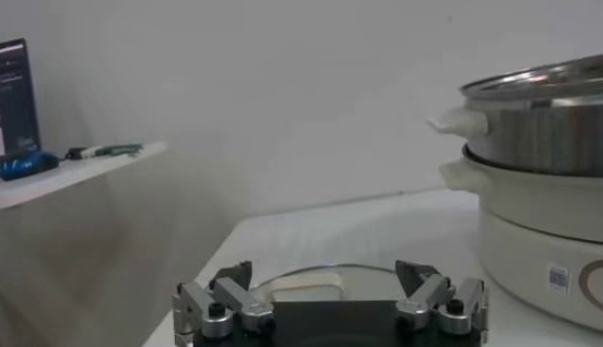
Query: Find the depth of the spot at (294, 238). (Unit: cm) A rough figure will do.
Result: It's 65 cm away.
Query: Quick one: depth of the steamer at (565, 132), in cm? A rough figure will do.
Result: I'd estimate 27 cm.
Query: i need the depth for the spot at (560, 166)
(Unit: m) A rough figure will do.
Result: Looks like 0.28 m.
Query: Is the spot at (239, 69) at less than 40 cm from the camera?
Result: nope
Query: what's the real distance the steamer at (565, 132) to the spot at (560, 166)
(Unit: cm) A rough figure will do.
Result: 3 cm or so.
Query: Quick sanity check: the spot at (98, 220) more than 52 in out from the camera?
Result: nope
